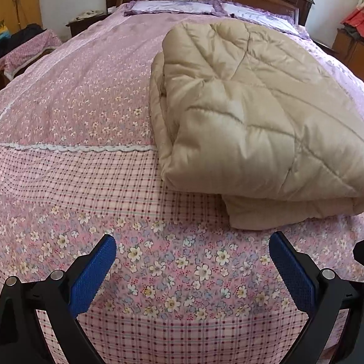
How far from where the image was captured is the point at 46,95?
0.953 ft

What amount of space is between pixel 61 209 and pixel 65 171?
1.91 inches

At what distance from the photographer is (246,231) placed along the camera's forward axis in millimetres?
158

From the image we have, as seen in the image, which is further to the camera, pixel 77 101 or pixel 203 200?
pixel 77 101

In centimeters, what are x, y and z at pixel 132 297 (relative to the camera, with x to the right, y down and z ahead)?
(-4.0, 8.9, 12.5)

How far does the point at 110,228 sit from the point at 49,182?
96 mm

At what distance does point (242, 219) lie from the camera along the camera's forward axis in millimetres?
143

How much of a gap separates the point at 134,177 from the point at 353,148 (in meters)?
0.20

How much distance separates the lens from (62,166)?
189 mm

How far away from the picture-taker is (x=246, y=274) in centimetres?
13.7

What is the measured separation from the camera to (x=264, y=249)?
5.85 inches

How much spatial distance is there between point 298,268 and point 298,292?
0.041 feet

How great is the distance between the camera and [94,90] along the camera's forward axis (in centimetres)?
28.6

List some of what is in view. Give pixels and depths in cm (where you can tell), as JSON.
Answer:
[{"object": "beige quilted padded garment", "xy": [257, 115], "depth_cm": 10.0}, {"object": "pink flowered bed cover", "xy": [70, 109], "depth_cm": 25.6}, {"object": "cloth-covered side table", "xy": [14, 57]}]

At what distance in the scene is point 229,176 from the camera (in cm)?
10.2

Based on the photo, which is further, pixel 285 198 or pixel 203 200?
pixel 203 200

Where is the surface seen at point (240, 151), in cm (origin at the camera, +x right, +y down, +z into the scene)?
(3.0, -1.6, 9.6)

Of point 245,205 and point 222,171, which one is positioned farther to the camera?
point 245,205
